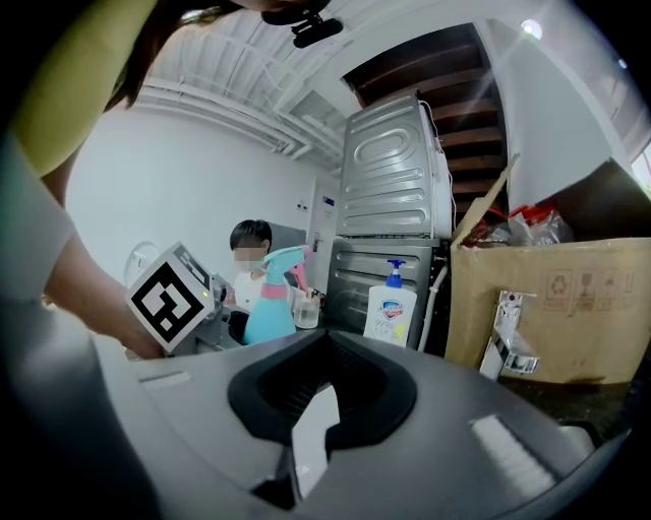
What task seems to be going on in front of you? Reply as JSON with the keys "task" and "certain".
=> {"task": "unclear, possibly handling or sorting household items such as bottles and a cardboard box", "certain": false}
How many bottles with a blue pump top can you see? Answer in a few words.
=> Just one.
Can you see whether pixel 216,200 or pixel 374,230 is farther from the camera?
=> pixel 216,200
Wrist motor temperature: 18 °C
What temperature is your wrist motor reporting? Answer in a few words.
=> 18 °C
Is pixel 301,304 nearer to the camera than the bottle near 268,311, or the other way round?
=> the bottle near 268,311
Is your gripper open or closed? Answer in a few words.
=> I can't tell for sure.
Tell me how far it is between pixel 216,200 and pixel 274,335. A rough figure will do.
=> 195 cm
